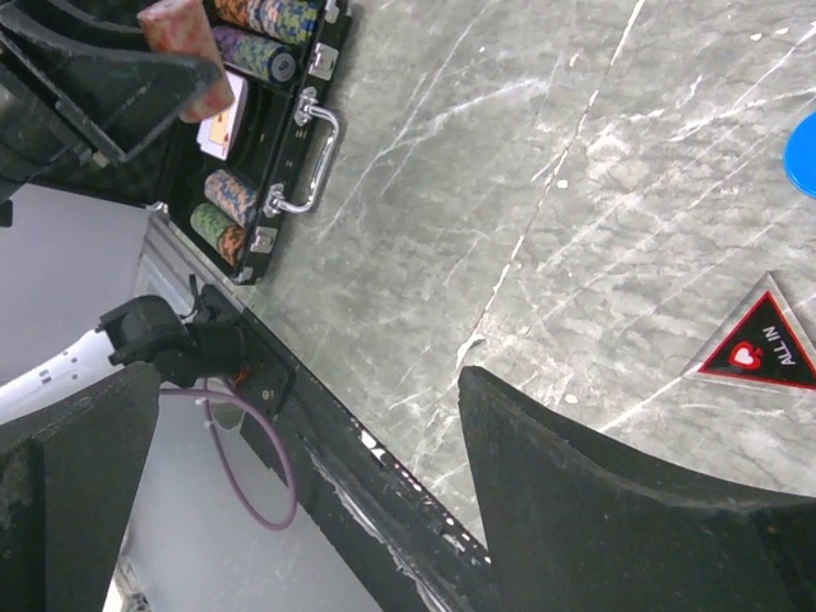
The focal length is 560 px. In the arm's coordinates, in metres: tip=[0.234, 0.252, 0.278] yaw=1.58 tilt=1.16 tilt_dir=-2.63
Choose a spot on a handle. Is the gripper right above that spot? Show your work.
Handle: at (328, 162)
Going straight down, the gripper lands at: (659, 353)
Gap right in the picture ≈ -0.281 m
Gap up in the picture ≈ 0.180 m
Picture right, in the arm's axes = (cos(yaw), sin(yaw)) = (cos(1.58), sin(1.58)) = (-0.009, 1.000)
Picture up, in the arm's axes = (-sin(yaw), cos(yaw)) = (-1.000, -0.009)
Move = gap right × picture right + gap up × picture up = -0.281 × (-0.009, 1.000) + 0.180 × (-1.000, -0.009) = (-0.177, -0.283) m
Target = tip + move = (0.234, 0.252) + (-0.177, -0.283) = (0.057, -0.031) m
Distance to move = √((-0.177)² + (-0.283)²) = 0.334 m
Lined up (within 0.02 m)? 0.334 ≥ 0.02, so no
